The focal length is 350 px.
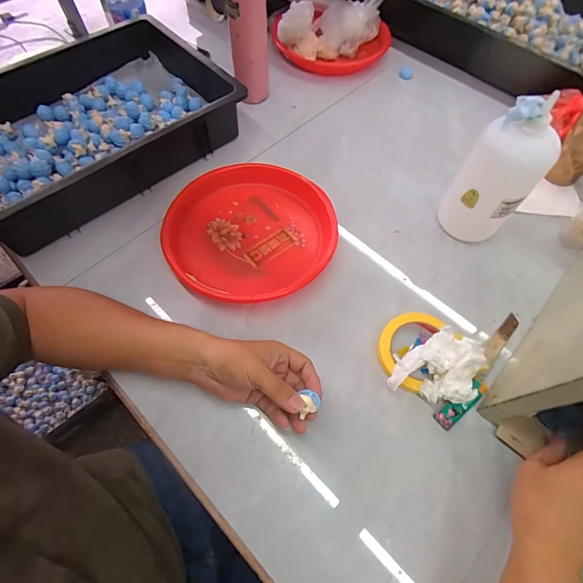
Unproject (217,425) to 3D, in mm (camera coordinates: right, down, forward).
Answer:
(-90, 163, 425)

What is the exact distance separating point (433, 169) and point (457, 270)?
0.211 metres

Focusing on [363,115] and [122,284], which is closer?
[122,284]

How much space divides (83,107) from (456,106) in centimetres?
71.7

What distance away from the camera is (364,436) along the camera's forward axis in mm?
420

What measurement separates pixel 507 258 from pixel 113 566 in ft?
2.066

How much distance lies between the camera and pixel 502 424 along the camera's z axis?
0.420 m

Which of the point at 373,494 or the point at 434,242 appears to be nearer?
the point at 373,494

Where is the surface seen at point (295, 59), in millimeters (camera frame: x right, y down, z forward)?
(8, -486, 729)

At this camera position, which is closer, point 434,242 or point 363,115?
point 434,242

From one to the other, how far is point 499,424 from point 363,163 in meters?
0.451

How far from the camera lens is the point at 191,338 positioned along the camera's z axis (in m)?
0.396

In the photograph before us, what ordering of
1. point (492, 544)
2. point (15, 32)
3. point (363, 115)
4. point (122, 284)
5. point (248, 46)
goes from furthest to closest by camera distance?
1. point (15, 32)
2. point (363, 115)
3. point (248, 46)
4. point (122, 284)
5. point (492, 544)

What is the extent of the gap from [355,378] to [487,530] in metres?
0.209

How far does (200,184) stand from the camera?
22.05 inches

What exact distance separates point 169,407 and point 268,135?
0.501 meters

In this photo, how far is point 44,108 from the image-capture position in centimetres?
62.9

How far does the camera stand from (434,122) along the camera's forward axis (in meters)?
0.675

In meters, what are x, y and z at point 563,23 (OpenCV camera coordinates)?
(0.586, -0.576, 0.750)

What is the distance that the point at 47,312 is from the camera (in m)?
0.396

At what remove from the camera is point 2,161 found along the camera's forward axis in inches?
21.93

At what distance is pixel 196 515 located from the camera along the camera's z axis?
0.493 meters

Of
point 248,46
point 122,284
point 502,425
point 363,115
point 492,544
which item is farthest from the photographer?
point 363,115
